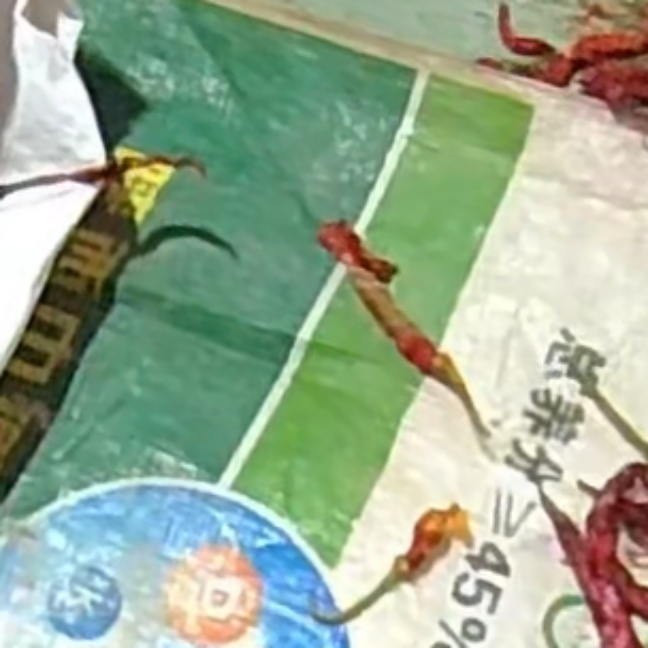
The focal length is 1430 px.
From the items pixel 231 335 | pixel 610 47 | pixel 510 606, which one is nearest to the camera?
pixel 510 606

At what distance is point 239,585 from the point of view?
1.690ft

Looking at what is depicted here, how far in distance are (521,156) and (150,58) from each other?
16.6 cm

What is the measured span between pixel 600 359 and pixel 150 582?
18.9 cm

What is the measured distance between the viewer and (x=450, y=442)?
53.3cm

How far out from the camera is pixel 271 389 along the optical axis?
554 millimetres

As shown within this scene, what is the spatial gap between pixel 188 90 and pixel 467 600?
24.9cm

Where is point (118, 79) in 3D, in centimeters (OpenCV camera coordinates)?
(-8.9, -10.6, 61.3)

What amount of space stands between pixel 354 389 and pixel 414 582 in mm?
80

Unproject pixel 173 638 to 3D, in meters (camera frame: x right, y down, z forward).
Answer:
(-0.052, 0.109, 0.508)

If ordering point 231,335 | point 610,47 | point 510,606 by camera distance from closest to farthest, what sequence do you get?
point 510,606 → point 231,335 → point 610,47

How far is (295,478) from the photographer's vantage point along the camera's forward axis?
1.749 ft

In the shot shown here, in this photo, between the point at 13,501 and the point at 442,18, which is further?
the point at 442,18

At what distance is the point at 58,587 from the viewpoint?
0.512 meters

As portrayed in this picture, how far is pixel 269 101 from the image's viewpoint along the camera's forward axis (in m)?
0.607

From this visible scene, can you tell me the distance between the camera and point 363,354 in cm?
55.4

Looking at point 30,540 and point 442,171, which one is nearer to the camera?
point 30,540

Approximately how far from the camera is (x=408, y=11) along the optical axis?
0.655 meters

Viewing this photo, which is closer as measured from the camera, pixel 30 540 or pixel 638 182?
pixel 30 540

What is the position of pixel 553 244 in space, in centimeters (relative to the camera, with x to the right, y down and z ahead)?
(9.1, -3.2, 56.8)

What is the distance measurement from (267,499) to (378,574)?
0.162 feet

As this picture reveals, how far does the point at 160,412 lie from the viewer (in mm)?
549

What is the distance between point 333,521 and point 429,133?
172 mm
